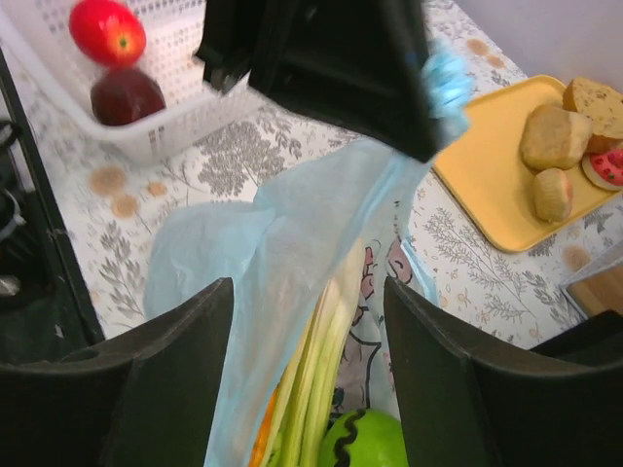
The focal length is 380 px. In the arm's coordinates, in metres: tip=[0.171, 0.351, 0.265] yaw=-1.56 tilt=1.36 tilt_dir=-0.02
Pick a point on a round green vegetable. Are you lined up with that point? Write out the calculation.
Round green vegetable: pixel (364, 438)
Where the gripper would land, going straight down: (289, 338)
Error right in the picture ≈ 0.063 m
Error up in the picture ≈ -0.052 m
Picture right, in the arm's axes = (cos(yaw), sin(yaw)) = (cos(-1.56), sin(-1.56)) = (0.011, -1.000)
Picture up, in the arm's axes = (-sin(yaw), cos(yaw)) = (1.000, 0.011)
Move = error right × picture right + error up × picture up = 0.063 × (0.011, -1.000) + (-0.052) × (1.000, 0.011) = (-0.051, -0.064) m
Goal = tip + move = (0.171, 0.351) + (-0.051, -0.064) = (0.120, 0.287) m
Length of the move = √((-0.051)² + (-0.064)²) = 0.082 m
Lined up (within 0.02 m)? 0.082 ≥ 0.02, so no
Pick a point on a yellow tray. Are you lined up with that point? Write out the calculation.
Yellow tray: pixel (481, 169)
Where the gripper would land, going straight down: (289, 338)
Error right in the picture ≈ 0.263 m
Error up in the picture ≈ 0.269 m
Picture right, in the arm's axes = (cos(yaw), sin(yaw)) = (cos(-1.56), sin(-1.56)) = (0.011, -1.000)
Picture up, in the arm's axes = (-sin(yaw), cos(yaw)) = (1.000, 0.011)
Move = error right × picture right + error up × picture up = 0.263 × (0.011, -1.000) + 0.269 × (1.000, 0.011) = (0.272, -0.260) m
Goal = tip + move = (0.171, 0.351) + (0.272, -0.260) = (0.443, 0.091) m
Length of the move = √(0.272² + (-0.260)²) = 0.376 m
Lined up (within 0.02 m)? 0.376 ≥ 0.02, so no
